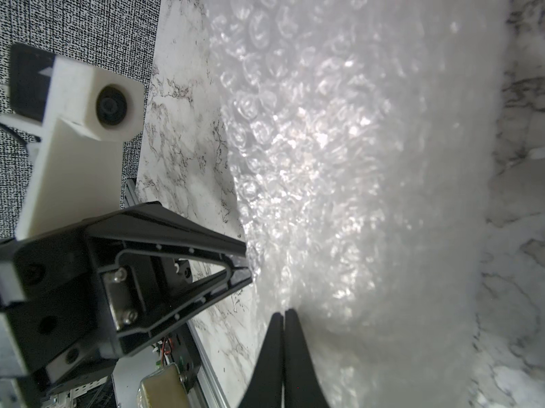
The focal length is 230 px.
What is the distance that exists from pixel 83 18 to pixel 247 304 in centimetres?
52.7

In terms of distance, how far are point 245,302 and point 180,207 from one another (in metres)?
0.17

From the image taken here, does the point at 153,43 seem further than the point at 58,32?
Yes

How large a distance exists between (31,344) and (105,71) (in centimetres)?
10.6

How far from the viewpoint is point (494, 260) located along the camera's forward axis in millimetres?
91

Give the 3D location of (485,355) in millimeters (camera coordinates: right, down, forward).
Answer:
(91, 60, 95)

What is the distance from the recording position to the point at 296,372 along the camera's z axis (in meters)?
0.07

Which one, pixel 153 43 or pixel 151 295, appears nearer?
pixel 151 295

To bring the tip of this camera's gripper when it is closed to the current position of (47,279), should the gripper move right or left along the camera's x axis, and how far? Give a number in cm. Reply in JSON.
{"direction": "left", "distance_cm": 9.3}

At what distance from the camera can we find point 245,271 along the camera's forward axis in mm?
121

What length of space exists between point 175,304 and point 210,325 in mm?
170

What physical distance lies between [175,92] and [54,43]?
0.867 ft

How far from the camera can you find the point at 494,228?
9.1 centimetres

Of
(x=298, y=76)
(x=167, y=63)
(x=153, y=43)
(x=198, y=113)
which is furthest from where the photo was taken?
(x=153, y=43)

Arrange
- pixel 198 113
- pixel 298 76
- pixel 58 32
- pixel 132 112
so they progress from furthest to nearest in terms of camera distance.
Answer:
pixel 58 32
pixel 198 113
pixel 132 112
pixel 298 76

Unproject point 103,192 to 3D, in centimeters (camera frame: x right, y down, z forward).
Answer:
(-9.1, -0.6, 12.8)

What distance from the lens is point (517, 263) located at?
0.09m

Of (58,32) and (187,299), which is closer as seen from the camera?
(187,299)

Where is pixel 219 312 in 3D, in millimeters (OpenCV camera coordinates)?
(-58, 110, 256)

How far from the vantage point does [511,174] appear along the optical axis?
0.09 meters

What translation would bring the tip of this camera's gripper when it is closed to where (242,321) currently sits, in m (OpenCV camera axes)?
(-0.034, 0.056, 0.127)

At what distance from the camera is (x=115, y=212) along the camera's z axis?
0.13 meters

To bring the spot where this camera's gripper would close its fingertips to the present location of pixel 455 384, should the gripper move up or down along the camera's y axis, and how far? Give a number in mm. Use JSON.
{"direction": "down", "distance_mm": 26}

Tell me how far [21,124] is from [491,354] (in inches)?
8.71

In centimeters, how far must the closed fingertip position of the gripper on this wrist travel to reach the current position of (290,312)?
1.0

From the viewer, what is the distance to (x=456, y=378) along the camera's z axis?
0.10m

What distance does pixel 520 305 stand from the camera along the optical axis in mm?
87
